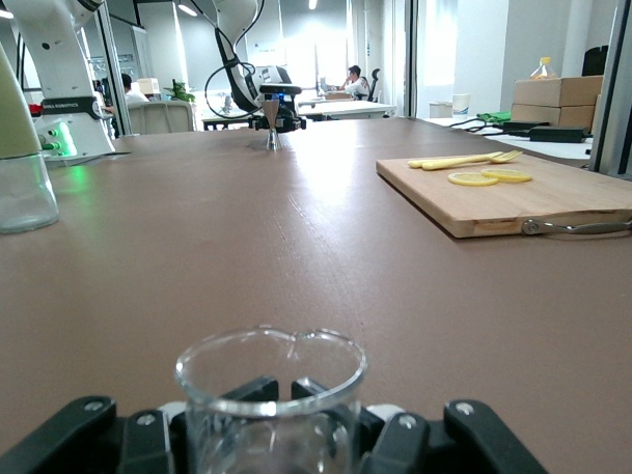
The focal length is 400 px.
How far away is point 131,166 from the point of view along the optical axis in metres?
0.88

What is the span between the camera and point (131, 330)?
24.9 cm

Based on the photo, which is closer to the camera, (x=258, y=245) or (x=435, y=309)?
(x=435, y=309)

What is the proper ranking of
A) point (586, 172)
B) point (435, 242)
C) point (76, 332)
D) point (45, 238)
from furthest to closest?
point (586, 172)
point (45, 238)
point (435, 242)
point (76, 332)

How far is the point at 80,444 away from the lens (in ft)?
0.33

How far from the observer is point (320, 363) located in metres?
0.15

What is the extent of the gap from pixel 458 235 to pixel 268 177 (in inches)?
15.15

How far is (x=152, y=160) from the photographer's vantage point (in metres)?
0.95

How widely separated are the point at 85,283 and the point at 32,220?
212 mm

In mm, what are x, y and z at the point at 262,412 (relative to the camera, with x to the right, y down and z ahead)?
(-14, 46, 104)

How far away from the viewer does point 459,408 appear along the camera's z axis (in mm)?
117

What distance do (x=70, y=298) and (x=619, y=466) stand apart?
1.080 ft

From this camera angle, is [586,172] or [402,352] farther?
[586,172]

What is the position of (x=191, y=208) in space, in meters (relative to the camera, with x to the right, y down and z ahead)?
(-0.158, -0.036, 0.510)

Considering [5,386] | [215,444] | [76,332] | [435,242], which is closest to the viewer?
[215,444]

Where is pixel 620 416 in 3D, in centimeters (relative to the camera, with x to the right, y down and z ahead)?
(12.5, 7.4, 16.4)

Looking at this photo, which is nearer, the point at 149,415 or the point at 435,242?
the point at 149,415

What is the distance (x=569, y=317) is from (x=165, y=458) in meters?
0.23

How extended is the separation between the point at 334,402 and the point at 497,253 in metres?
0.26

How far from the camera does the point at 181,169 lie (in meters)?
0.80

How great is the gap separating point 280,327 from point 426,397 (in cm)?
9.6

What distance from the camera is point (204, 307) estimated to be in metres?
0.27

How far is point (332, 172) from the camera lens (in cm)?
67.2
